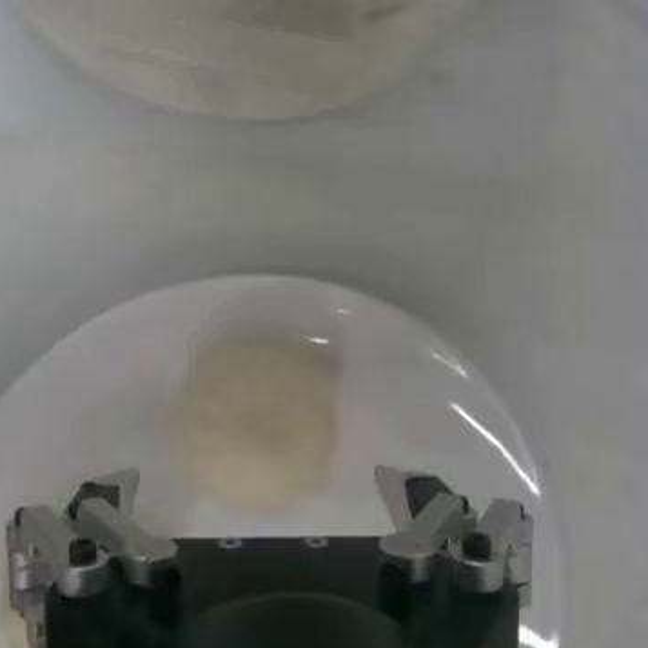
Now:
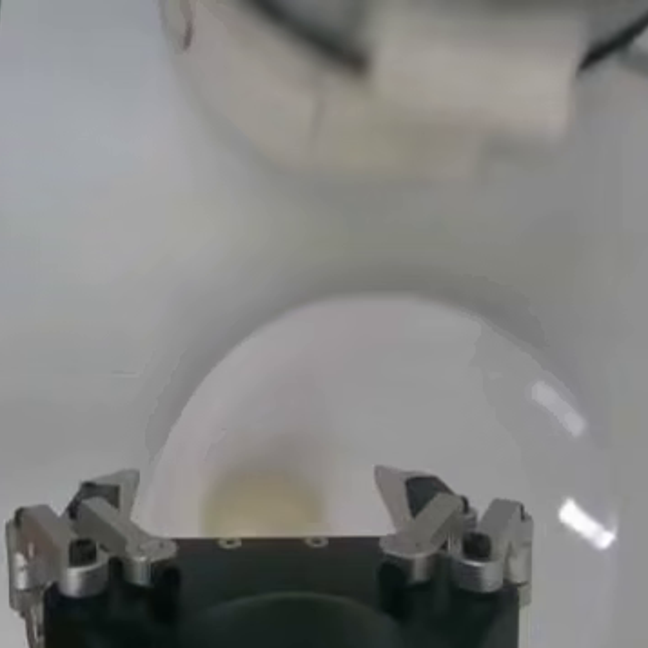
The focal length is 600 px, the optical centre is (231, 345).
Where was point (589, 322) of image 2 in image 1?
[535, 304]
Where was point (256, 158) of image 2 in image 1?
[95, 85]
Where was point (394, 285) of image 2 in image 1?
[282, 258]
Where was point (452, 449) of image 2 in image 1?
[354, 473]
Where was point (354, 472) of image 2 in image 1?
[224, 506]
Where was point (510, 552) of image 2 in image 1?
on the gripper
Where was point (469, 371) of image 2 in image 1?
[375, 371]
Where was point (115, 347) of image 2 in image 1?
out of view
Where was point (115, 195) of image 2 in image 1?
out of view
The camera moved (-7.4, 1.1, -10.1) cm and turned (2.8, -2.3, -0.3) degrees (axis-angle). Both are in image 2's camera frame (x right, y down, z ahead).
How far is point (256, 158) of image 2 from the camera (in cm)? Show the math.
Match in image 1: (95, 85)
Lens distortion: small
Corrected for the turn = (95, 85) rotated by (-2.8, 2.3, 0.3) degrees = (124, 120)
Shift in x = 124 - 256 = -132 px
Pixels from centre = 124 - 231 = -107 px
Depth = (focal length * move right - pixels from centre * move ahead) / shift = (600 * (-7.4) - (-107) * (-10.1)) / (-132) = (-4440 - 1080.7) / (-132) = -5520.7 / (-132) = 41.8 cm
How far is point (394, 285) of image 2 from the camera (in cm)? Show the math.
Match in image 1: (282, 258)
Lens distortion: small
Corrected for the turn = (282, 258) rotated by (-2.8, 2.3, 0.3) degrees = (306, 288)
Shift in x = 306 - 394 = -88 px
Pixels from centre = 306 - 231 = 75 px
Depth = (focal length * move right - pixels from centre * move ahead) / shift = (600 * (-7.4) - 75 * (-10.1)) / (-88) = (-4440 - (-757.5)) / (-88) = -3682.5 / (-88) = 41.8 cm
